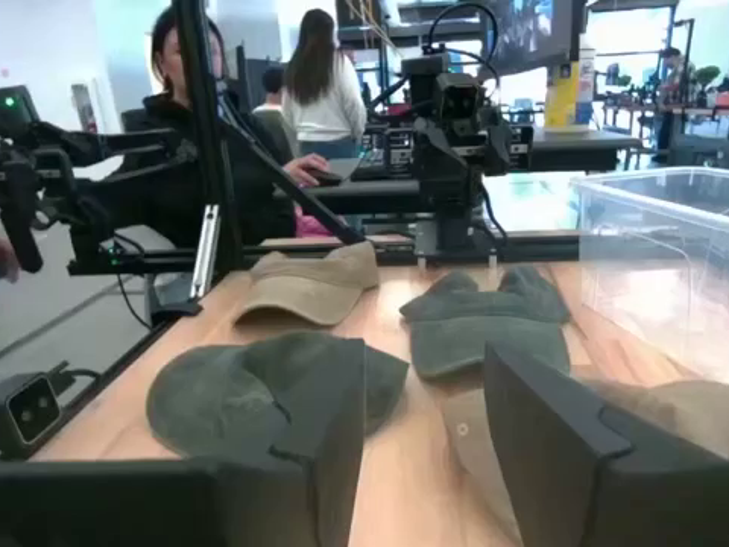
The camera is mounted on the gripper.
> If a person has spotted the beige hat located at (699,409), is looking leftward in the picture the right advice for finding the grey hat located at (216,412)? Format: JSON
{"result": "yes"}
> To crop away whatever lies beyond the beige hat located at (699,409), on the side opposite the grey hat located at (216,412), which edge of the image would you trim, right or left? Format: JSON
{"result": "right"}
